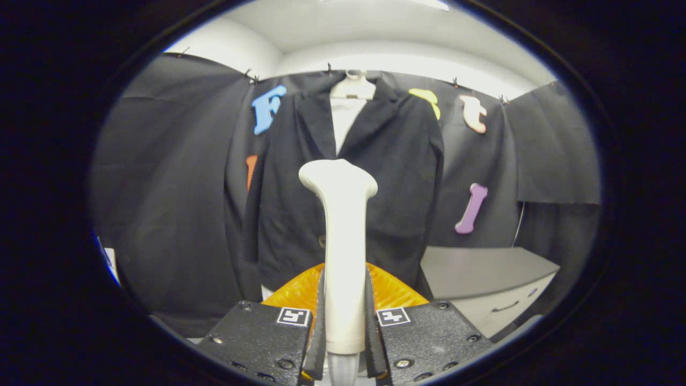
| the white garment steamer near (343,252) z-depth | 11.5 centimeters |
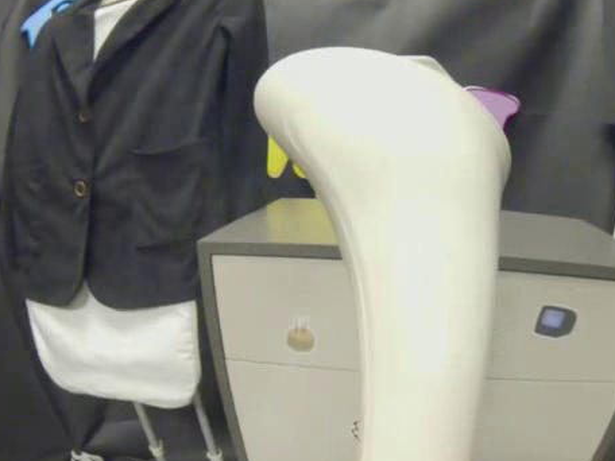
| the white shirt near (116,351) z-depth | 60.5 centimeters |
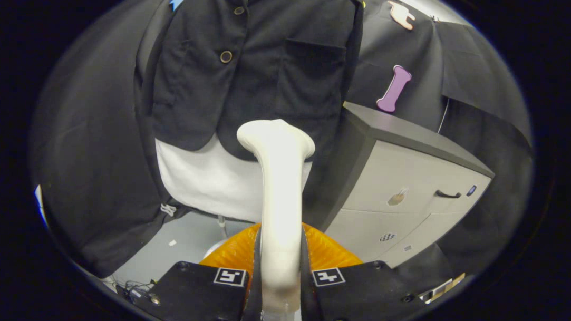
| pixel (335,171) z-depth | 29.1 centimeters |
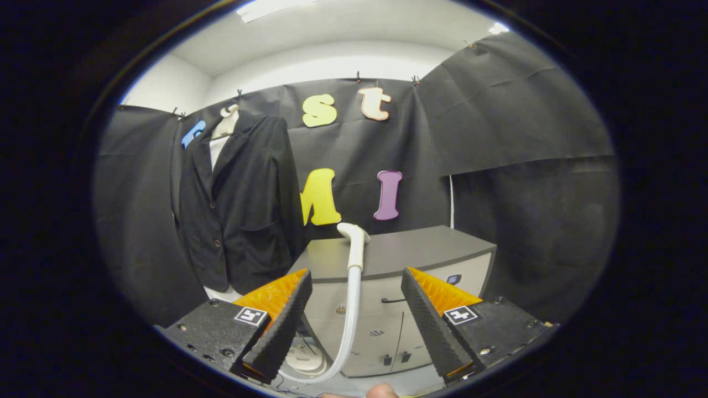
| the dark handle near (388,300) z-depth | 36.2 centimeters |
